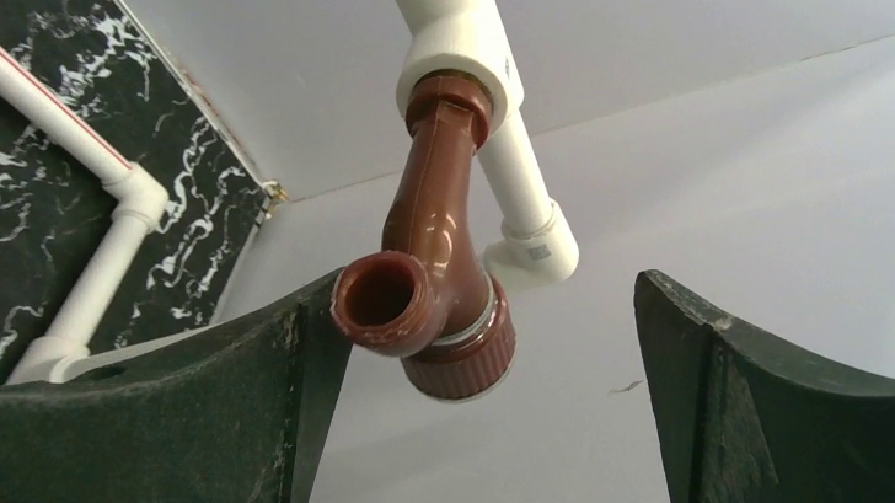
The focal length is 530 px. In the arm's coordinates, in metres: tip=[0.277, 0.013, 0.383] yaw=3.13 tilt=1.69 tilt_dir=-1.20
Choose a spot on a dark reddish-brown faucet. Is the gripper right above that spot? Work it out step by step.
Dark reddish-brown faucet: at (418, 299)
Spot straight below the gripper: (485, 278)
Error right in the picture ~ -0.026 m
Error up in the picture ~ -0.041 m
Picture right, in the arm's axes = (cos(yaw), sin(yaw)) = (cos(3.13), sin(3.13)) = (-1.000, 0.012)
Picture up, in the arm's axes = (-sin(yaw), cos(yaw)) = (-0.012, -1.000)
Move = error right * picture right + error up * picture up = -0.026 * (-1.000, 0.012) + (-0.041) * (-0.012, -1.000) = (0.026, 0.041) m
Target = tip + move = (0.277, 0.013) + (0.026, 0.041) = (0.303, 0.054) m
Length of the move = sqrt(0.026**2 + 0.041**2) = 0.049 m
Lined up (within 0.02 m)? 0.049 >= 0.02, so no
